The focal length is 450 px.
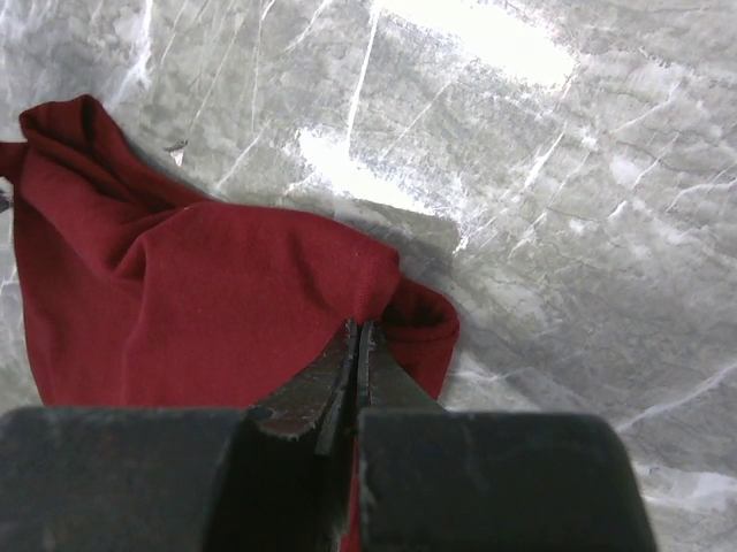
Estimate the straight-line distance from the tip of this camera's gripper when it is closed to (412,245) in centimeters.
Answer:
3.4

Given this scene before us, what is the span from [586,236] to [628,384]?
0.154 ft

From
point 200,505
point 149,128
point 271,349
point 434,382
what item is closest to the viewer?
point 200,505

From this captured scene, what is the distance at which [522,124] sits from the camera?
0.421ft

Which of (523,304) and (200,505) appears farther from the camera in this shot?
(523,304)

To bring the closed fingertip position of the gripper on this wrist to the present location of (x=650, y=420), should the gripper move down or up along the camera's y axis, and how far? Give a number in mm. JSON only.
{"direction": "down", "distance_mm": 26}

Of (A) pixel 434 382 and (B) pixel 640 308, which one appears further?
(A) pixel 434 382

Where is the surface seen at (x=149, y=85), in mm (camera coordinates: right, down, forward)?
(-103, -84, 201)

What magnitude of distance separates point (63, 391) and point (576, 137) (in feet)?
1.003

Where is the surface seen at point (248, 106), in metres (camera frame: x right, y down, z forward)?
(-0.051, -0.065, 0.176)

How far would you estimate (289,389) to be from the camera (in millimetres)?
89

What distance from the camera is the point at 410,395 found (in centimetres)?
8.5

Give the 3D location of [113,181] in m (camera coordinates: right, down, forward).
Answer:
(-0.126, -0.044, 0.215)

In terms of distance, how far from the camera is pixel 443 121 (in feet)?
0.458

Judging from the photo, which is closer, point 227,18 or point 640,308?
point 640,308

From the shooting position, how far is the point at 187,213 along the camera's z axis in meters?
0.184

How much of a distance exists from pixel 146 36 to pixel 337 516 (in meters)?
0.208

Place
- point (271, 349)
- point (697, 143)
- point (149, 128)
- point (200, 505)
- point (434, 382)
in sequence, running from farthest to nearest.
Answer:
point (149, 128)
point (271, 349)
point (434, 382)
point (697, 143)
point (200, 505)

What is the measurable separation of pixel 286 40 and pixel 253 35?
1.5 centimetres

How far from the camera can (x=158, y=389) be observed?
22.5 cm

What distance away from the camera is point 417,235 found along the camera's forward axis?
0.155m

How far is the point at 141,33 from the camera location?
195mm

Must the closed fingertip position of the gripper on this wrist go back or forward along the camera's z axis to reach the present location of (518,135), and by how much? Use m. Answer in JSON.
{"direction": "back", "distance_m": 0.019}

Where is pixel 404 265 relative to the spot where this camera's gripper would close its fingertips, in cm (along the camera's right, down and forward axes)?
(1.5, -2.1, 1.2)

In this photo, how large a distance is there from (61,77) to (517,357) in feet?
0.856

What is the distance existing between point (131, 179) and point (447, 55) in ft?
0.528

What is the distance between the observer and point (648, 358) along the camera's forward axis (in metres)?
0.129
